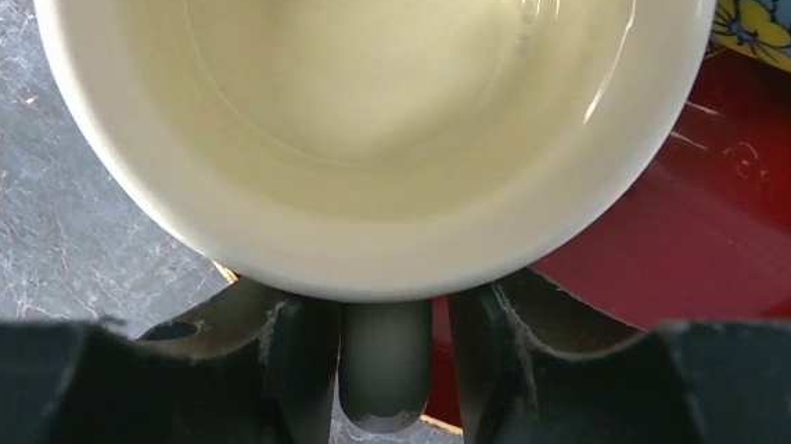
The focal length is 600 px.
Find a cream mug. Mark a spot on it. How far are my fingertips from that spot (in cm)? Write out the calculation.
Where the fingertips would meet: at (395, 216), depth ≈ 15.0 cm
Cream mug: at (377, 4), depth ≈ 12.7 cm
Forward = object depth − fingertip depth = 12.7 − 15.0 = -2.3 cm
Right of the fingertips ≈ -0.4 cm
Down from the fingertips ≈ -4.7 cm
Straight-line distance = √(forward² + right² + down²) = √((-2.3)² + (-0.4)² + (-4.7)²) = 5.2 cm
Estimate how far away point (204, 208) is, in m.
0.089
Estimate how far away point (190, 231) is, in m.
0.087
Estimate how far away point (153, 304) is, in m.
0.179
